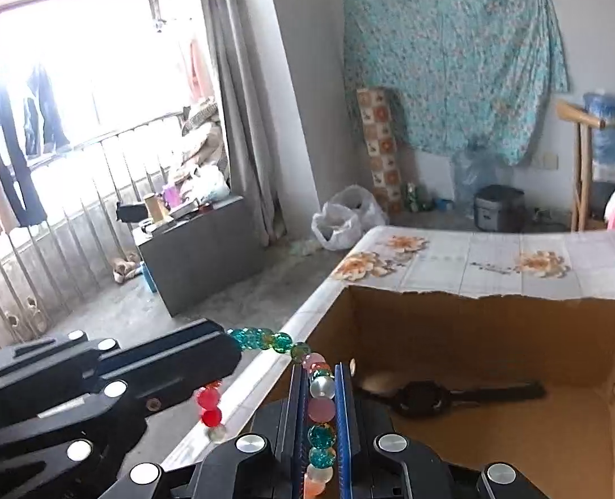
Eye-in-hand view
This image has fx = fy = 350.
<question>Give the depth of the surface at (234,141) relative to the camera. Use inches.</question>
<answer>around 71.6in</answer>
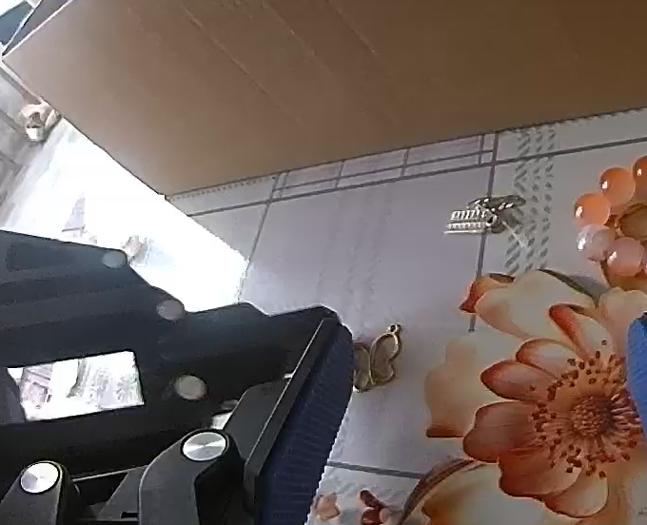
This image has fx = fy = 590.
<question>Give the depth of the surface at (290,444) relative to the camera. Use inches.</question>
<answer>around 3.5in</answer>
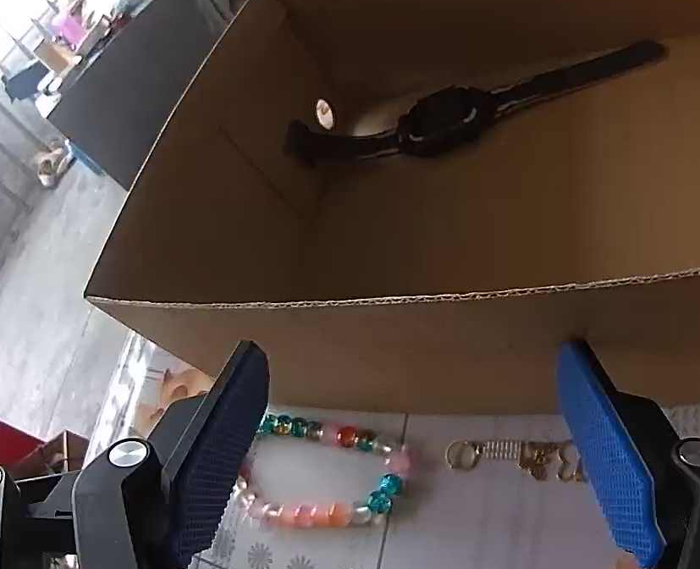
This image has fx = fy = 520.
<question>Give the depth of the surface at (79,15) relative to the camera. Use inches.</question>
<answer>around 59.8in</answer>
